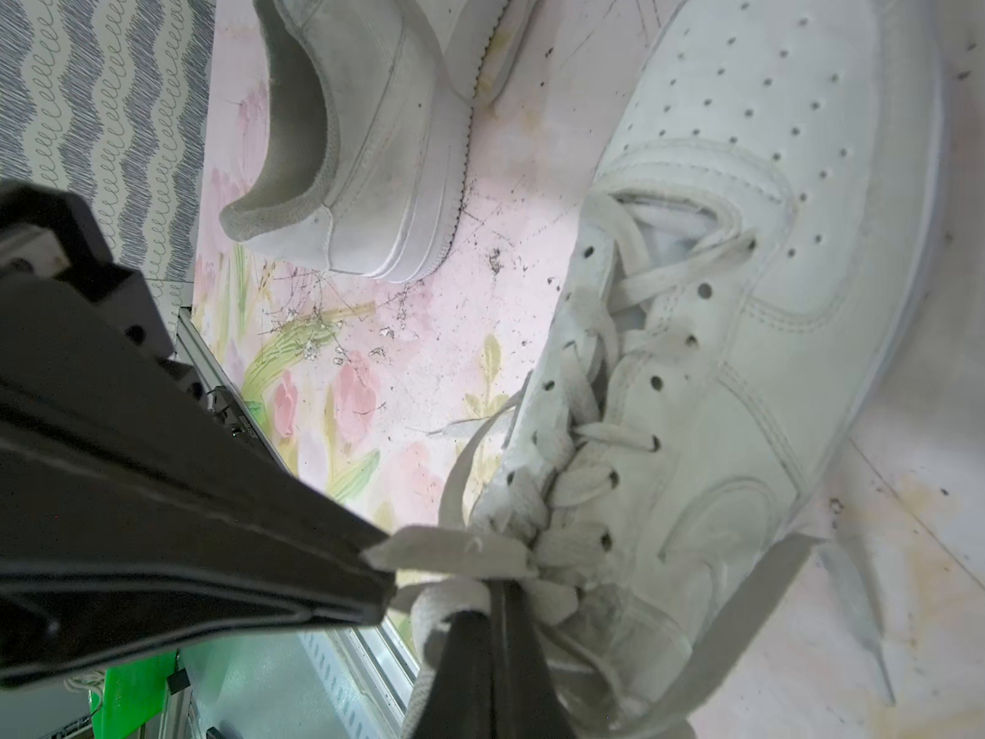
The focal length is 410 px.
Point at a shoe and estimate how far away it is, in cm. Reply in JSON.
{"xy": [759, 211], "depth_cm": 10.2}
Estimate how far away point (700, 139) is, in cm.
11.0
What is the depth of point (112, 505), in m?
0.061
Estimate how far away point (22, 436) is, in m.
0.061
